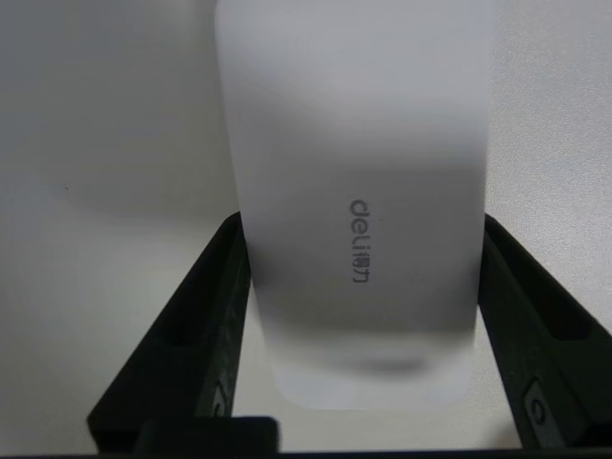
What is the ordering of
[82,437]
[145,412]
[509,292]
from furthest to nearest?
[82,437] > [509,292] > [145,412]

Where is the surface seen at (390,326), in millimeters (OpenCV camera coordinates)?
(25, 29, 121)

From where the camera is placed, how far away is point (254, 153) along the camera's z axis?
10.5 cm

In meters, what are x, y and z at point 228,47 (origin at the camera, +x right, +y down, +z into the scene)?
(-0.018, -0.042, 0.096)

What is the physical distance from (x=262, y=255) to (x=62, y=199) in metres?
0.090

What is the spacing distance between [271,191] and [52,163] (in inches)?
3.69

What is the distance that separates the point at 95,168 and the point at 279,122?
0.084 meters

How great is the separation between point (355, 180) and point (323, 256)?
24mm

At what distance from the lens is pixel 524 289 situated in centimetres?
9.5

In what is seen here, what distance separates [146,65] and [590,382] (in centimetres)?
14.2

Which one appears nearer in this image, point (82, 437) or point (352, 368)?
point (352, 368)

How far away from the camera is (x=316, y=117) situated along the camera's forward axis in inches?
3.89

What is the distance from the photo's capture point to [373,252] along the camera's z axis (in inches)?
4.39

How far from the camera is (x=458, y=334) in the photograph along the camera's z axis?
0.390 feet

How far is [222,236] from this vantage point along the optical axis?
4.51 inches

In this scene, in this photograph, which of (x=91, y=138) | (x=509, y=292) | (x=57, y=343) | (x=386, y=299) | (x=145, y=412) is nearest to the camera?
(x=145, y=412)

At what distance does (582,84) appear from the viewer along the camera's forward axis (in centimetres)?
11.4

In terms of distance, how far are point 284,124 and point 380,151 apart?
0.080 feet

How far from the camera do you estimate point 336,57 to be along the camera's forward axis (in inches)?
3.66

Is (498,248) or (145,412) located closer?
(145,412)

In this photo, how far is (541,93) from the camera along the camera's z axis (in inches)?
4.60

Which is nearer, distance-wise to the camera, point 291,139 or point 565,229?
point 291,139

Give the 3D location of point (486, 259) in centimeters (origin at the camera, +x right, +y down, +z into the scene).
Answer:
(4.9, 0.8, 10.9)
